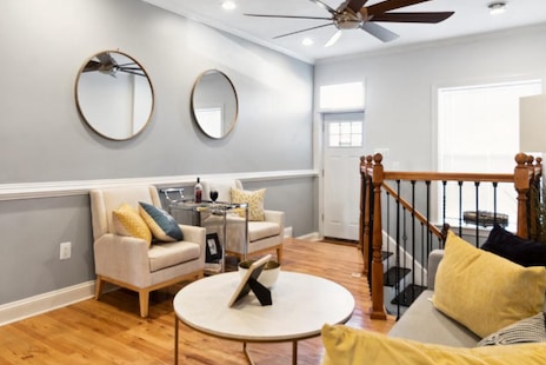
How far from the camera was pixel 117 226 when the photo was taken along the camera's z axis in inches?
129

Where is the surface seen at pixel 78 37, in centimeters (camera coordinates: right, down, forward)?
(-165, -123, 331)

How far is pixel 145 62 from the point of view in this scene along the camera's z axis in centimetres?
385

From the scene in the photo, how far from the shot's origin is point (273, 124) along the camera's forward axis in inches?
221

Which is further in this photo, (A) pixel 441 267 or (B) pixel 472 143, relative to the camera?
(B) pixel 472 143

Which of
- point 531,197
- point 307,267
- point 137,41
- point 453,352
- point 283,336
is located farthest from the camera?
point 307,267

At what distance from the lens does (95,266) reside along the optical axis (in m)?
3.45

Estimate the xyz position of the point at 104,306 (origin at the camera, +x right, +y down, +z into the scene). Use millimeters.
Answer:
(-1378, 1005, 3326)

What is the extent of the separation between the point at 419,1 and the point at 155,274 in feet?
8.96

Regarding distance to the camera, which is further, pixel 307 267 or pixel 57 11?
pixel 307 267

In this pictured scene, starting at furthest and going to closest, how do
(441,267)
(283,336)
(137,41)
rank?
1. (137,41)
2. (441,267)
3. (283,336)

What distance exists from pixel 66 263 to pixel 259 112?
3.00m

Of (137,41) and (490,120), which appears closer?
(137,41)

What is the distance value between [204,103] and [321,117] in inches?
98.7

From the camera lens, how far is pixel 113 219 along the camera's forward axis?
3.31m

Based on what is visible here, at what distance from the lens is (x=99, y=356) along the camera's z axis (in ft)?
8.35

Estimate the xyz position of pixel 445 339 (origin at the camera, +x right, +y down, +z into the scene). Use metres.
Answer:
(0.71, 0.65, 1.76)

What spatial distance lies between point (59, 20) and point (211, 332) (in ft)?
9.31

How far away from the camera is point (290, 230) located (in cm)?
594

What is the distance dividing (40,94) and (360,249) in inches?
145

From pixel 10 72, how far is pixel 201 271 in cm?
221

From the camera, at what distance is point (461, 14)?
4395 millimetres

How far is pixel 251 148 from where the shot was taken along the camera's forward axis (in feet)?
17.2
